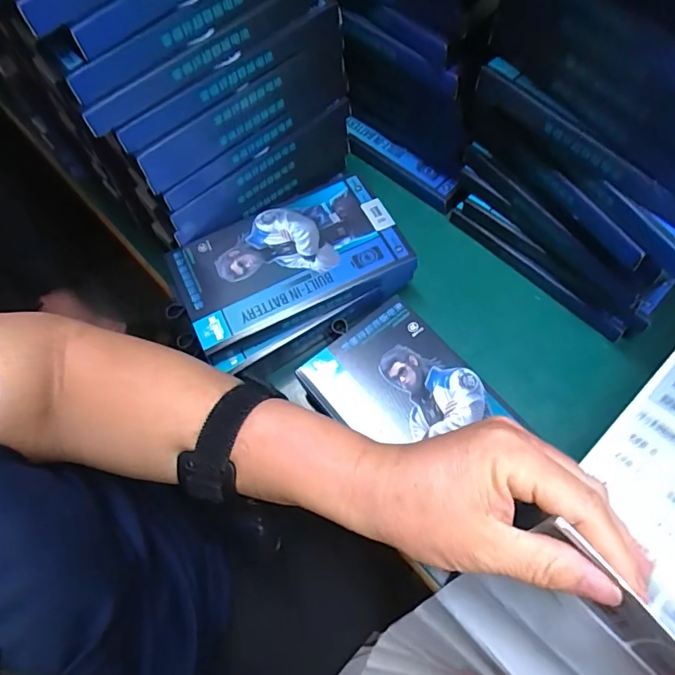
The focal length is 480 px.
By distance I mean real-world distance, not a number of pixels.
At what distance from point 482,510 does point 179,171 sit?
0.908 ft

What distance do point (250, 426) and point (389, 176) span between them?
280mm

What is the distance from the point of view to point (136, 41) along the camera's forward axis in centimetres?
26.3

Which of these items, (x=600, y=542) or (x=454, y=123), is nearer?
(x=600, y=542)

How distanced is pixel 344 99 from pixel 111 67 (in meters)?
0.175

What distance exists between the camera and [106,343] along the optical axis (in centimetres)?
28.9

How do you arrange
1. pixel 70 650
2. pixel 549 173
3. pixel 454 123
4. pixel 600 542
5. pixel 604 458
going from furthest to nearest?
1. pixel 454 123
2. pixel 549 173
3. pixel 604 458
4. pixel 70 650
5. pixel 600 542

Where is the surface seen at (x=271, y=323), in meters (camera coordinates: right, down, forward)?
(-0.046, -0.010, 0.338)

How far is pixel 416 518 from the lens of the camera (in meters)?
0.214

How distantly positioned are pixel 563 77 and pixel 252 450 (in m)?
0.276

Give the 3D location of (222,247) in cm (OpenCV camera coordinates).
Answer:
(-8.8, -6.8, 36.9)

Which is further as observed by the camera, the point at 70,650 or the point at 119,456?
the point at 119,456

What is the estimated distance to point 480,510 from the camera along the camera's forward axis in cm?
20.5

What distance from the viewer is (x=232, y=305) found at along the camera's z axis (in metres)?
0.341

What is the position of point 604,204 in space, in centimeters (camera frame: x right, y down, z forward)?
(16.2, -8.0, 28.7)

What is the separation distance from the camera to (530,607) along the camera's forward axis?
0.251 metres

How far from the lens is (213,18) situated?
280mm

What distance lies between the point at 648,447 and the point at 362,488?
16.3 centimetres

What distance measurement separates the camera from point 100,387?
0.898ft

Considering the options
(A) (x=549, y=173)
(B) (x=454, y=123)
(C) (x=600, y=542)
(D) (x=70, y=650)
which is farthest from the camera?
(B) (x=454, y=123)

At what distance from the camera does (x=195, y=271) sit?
35.8 cm

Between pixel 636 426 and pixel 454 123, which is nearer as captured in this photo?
pixel 636 426

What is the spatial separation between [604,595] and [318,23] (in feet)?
1.187
